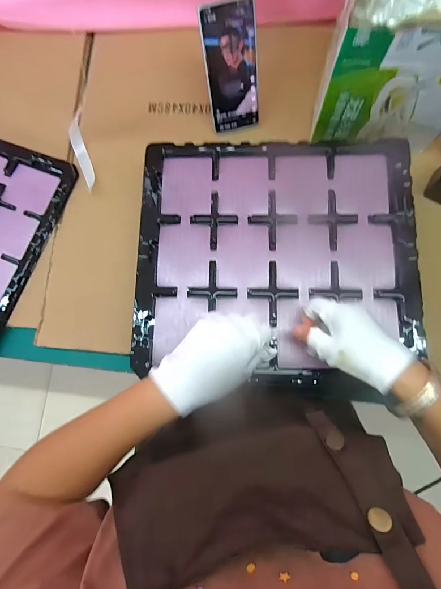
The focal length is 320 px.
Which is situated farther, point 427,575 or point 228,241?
point 228,241

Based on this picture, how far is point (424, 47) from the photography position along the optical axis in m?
0.37

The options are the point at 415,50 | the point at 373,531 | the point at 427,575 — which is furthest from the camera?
the point at 415,50

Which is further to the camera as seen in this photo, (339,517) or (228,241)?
(228,241)

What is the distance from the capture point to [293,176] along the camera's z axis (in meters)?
0.47

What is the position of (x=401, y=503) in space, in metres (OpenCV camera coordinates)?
(0.143, 0.165, 0.254)

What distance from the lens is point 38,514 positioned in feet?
0.96

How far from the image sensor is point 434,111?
0.46m

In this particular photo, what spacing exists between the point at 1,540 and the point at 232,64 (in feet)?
2.09

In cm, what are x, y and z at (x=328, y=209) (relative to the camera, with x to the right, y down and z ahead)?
(14.9, -11.7, 45.6)

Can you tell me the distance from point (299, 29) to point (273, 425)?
22.23 inches

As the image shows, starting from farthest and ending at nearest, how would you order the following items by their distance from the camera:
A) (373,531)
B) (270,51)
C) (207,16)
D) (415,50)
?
1. (270,51)
2. (207,16)
3. (415,50)
4. (373,531)

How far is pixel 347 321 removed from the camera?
354mm

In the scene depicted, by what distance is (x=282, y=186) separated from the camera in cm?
47.2

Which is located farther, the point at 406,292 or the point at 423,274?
the point at 423,274

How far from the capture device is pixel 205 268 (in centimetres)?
45.3

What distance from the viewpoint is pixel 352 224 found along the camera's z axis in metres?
0.45

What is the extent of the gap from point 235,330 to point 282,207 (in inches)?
7.98

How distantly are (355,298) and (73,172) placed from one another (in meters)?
0.50

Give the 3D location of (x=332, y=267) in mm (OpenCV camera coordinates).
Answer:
(151, -36, 443)

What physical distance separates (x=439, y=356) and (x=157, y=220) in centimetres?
49.6

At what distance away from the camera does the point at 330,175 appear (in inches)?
18.39

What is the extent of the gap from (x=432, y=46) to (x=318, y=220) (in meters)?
0.21
